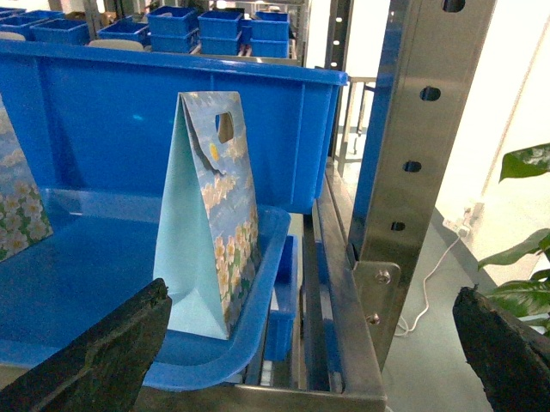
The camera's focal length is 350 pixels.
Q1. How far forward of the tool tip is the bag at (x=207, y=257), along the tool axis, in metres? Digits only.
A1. 0.102

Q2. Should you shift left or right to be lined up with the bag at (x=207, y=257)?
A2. left

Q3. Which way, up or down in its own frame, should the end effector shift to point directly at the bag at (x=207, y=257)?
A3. down

